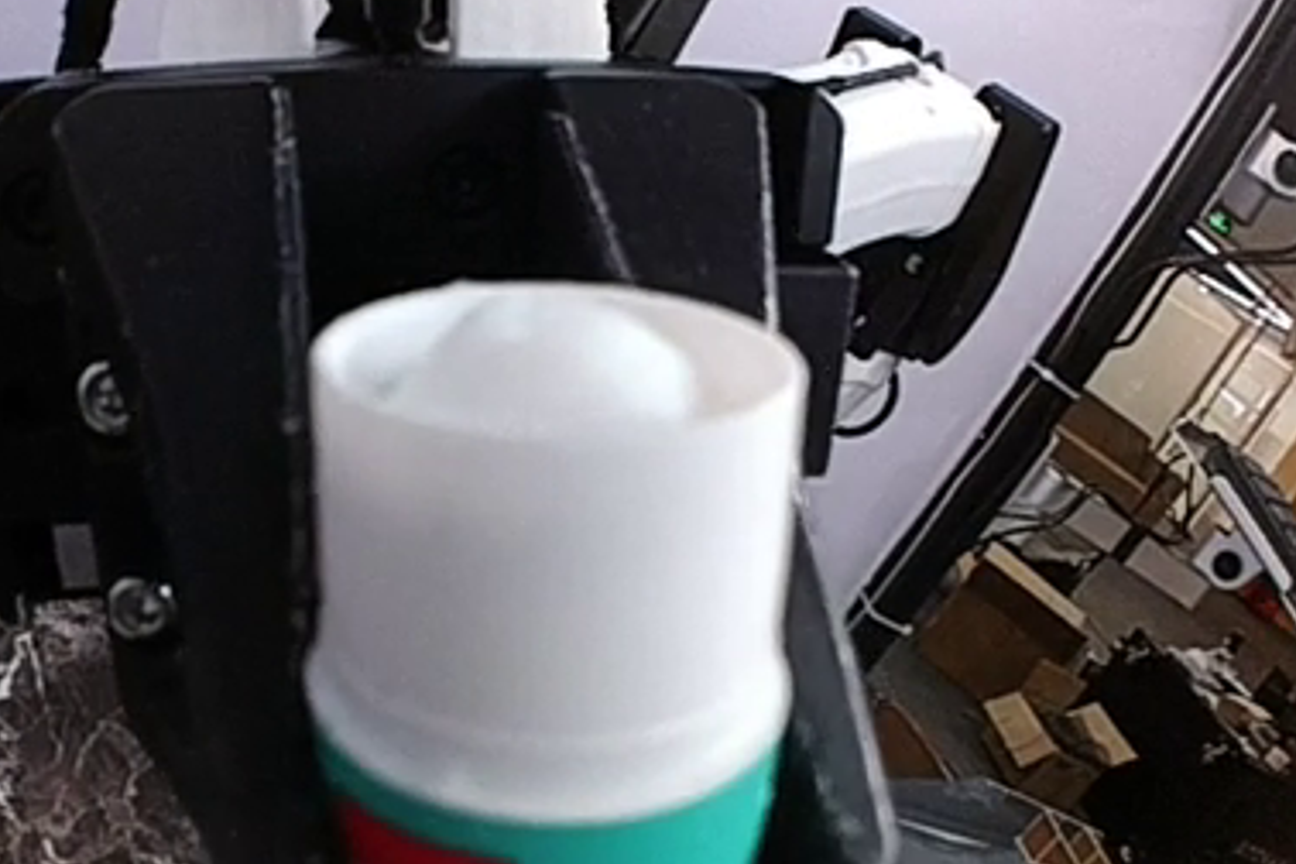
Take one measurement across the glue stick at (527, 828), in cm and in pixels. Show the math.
True size ≈ 1.9 cm
Endpoints: (341, 824), (759, 833)
Size in pixels = √((759 - 341)² + (833 - 824)²) = 418 px
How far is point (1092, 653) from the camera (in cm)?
360.8
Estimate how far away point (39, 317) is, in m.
0.113
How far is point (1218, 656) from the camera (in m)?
3.678
